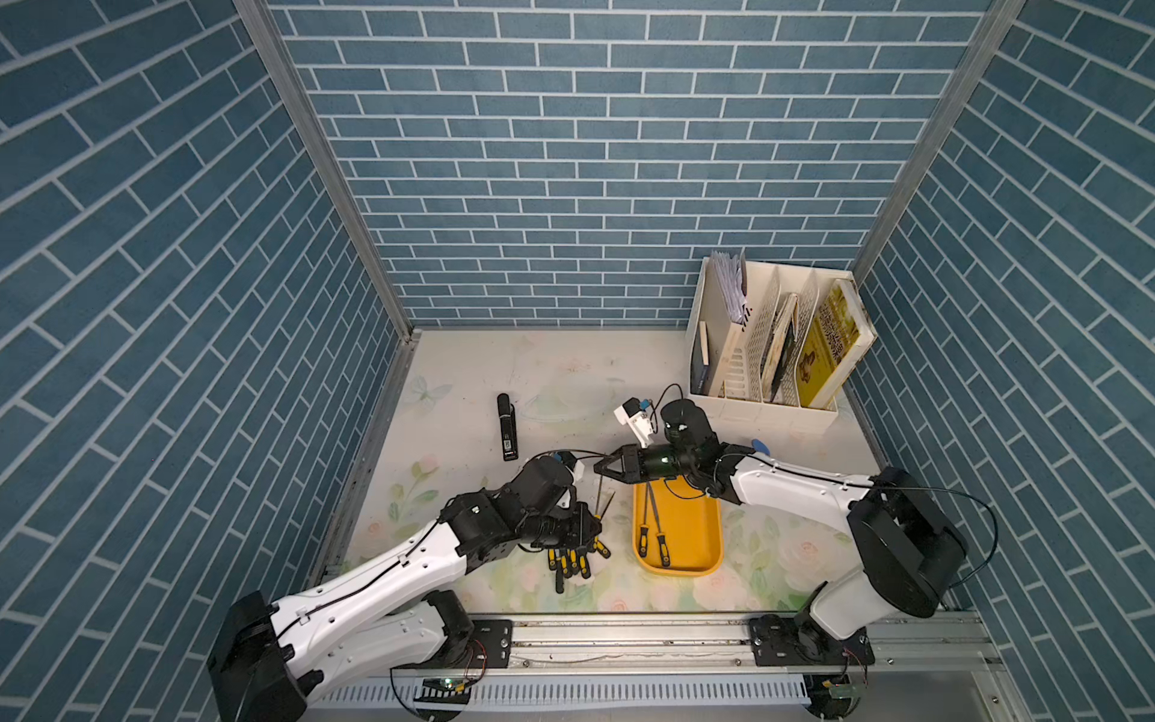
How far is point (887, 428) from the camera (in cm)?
103.6
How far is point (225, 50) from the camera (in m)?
0.692
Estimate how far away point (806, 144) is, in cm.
88.9
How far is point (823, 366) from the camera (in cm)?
97.4
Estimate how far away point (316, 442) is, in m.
0.878
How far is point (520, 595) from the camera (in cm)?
80.5
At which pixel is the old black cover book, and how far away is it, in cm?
(776, 368), 103.9 cm
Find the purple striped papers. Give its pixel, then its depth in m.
(730, 268), 0.936 m
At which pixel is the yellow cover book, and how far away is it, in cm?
(843, 336), 90.1 cm
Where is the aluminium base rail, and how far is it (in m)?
(894, 665), 0.734 m
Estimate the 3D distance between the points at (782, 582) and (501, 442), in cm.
62.0
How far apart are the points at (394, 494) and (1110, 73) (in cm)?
132.8
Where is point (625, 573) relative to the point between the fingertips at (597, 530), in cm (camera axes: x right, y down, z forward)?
5.2, 11.0, 8.1
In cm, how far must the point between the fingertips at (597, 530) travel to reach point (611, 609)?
16.3
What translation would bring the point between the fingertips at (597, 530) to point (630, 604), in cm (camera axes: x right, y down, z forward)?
6.0, 15.2, 5.1
